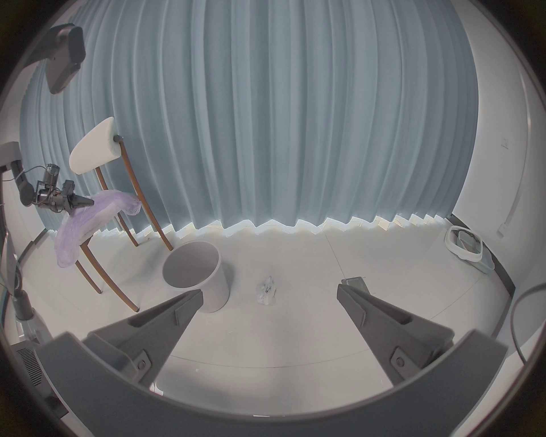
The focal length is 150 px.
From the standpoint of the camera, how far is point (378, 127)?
0.590m

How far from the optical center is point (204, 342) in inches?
16.70

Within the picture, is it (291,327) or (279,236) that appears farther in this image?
(279,236)

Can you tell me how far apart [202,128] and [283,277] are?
80.6 centimetres

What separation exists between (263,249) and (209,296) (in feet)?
1.353

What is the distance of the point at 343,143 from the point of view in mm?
670

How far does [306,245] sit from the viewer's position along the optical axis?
82.9 centimetres

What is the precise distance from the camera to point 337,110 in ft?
1.842

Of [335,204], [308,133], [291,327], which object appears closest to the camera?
[291,327]

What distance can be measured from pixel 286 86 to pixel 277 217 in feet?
2.402

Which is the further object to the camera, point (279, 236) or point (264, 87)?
point (279, 236)

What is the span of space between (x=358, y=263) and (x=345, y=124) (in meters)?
0.714

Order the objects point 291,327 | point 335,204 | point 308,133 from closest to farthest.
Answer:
point 291,327 < point 308,133 < point 335,204

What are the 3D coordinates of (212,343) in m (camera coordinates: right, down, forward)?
(-0.222, 0.458, 0.422)

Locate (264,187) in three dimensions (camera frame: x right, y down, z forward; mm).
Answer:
(-40, -183, 835)

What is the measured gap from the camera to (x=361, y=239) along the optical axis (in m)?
0.824

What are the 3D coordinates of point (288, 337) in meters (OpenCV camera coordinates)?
(0.059, 0.426, 0.446)

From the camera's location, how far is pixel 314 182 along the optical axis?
792 mm

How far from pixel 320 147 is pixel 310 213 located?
392 millimetres

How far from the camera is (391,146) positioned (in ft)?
2.065

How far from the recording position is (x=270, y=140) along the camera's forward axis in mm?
712

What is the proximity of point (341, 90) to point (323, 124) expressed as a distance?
0.194 metres

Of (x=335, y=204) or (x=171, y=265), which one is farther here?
(x=335, y=204)
